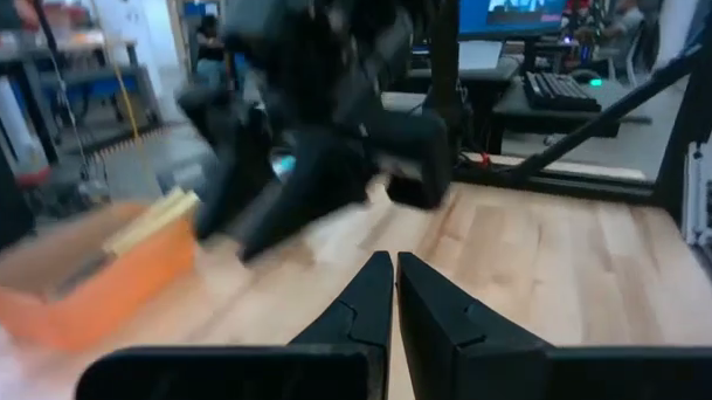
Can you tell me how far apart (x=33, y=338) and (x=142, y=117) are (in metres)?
5.249

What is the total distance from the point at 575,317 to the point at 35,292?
22.70 inches

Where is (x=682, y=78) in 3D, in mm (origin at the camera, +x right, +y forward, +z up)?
(462, 527, 171)

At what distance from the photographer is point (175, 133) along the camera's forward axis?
14.792ft

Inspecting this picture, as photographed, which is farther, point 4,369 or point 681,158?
point 681,158

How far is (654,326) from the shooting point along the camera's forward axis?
0.364 meters

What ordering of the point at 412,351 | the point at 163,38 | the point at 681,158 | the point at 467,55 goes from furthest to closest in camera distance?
the point at 163,38, the point at 467,55, the point at 681,158, the point at 412,351

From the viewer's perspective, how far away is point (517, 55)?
134.4 cm

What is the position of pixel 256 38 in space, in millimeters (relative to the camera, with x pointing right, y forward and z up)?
(-48, 183, 78)

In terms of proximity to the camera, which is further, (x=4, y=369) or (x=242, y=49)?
(x=4, y=369)

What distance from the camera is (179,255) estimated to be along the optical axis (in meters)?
0.463

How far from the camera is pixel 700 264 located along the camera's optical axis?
454 millimetres

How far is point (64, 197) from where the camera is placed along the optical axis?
2901 millimetres

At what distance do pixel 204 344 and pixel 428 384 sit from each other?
1.133 ft

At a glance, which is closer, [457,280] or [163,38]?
[457,280]

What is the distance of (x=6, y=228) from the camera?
87.92 inches

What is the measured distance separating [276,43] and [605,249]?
50.0 centimetres

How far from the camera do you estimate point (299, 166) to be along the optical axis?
0.201 metres

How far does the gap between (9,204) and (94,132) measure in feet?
7.314

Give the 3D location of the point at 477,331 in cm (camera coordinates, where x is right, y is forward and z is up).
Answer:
(2.0, 6.2, -2.2)

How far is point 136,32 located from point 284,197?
5.666 m

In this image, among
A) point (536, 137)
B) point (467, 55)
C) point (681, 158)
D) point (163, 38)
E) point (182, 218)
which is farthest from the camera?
point (163, 38)

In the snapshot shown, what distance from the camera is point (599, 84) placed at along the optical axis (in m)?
1.218
